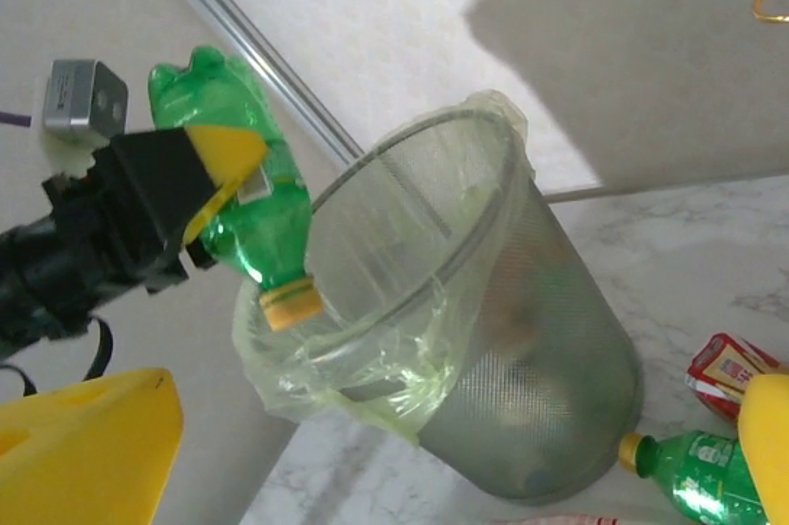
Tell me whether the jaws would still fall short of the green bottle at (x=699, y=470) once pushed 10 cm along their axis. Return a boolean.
true
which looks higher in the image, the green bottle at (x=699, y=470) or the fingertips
the fingertips
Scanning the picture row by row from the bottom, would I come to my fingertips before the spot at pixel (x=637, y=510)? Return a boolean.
false
